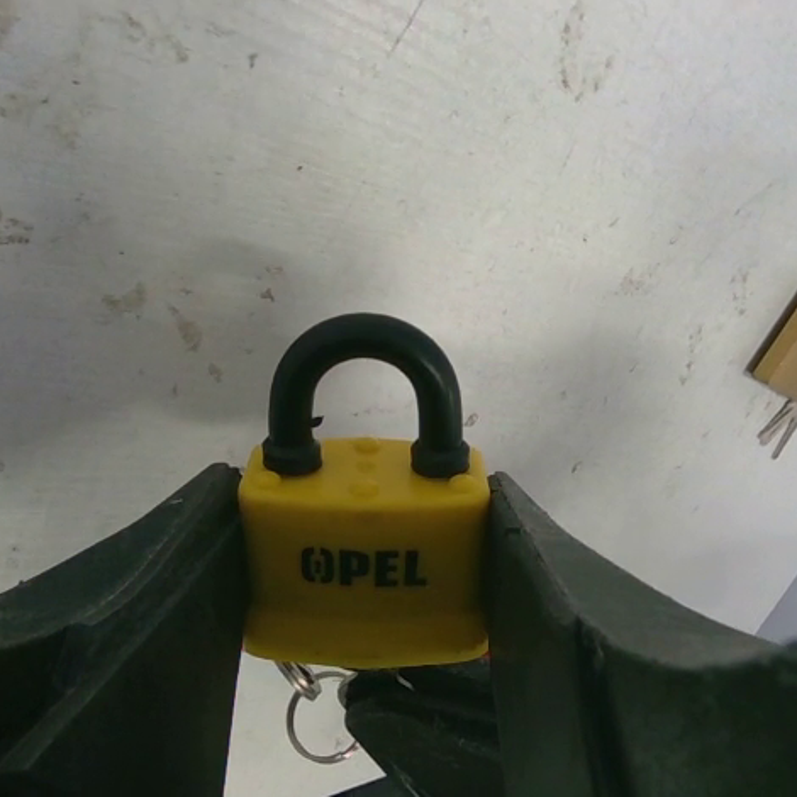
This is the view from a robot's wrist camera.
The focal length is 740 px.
### How long is the yellow OPEL padlock near (x=360, y=507) physically in m?
0.060

### Give me the width of the yellow OPEL padlock near (x=360, y=507), please. I need it in m.
0.042

### Which lies at the greater depth: the yellow OPEL padlock near (x=360, y=507) or the silver key near (x=785, y=423)?
silver key

### How far away does the black shackle sit from the point where this was shot in m?
0.119

